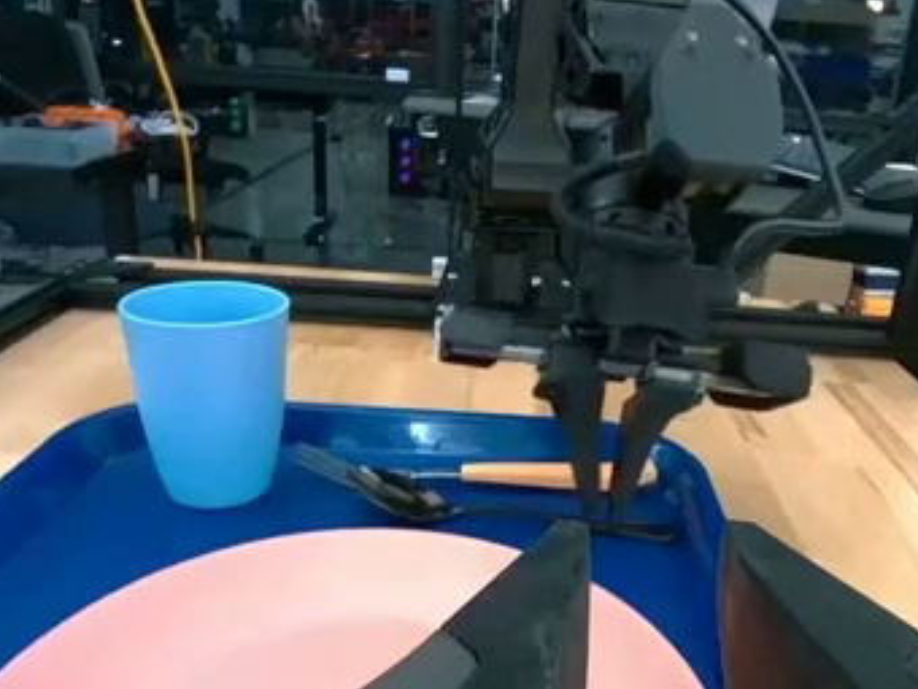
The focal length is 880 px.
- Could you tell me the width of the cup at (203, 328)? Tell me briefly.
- 7cm wide.
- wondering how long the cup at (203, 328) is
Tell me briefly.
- I'd say 12cm.
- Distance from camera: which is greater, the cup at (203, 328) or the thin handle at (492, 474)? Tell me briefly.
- Probably the thin handle.
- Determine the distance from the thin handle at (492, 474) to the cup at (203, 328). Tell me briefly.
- It's about 17cm.
